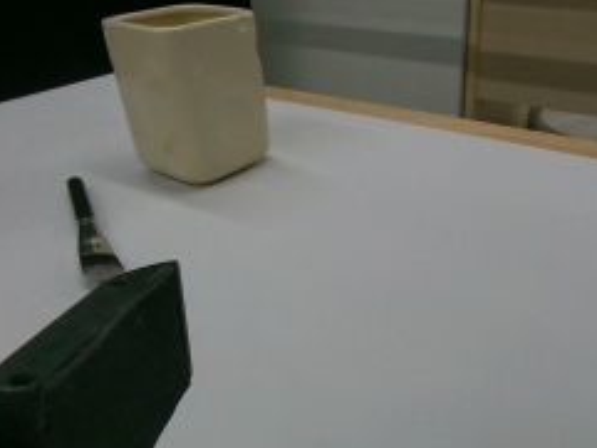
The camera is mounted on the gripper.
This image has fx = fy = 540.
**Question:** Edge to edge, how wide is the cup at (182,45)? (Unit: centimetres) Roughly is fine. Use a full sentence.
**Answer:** The real width of the cup at (182,45) is roughly 9 centimetres.

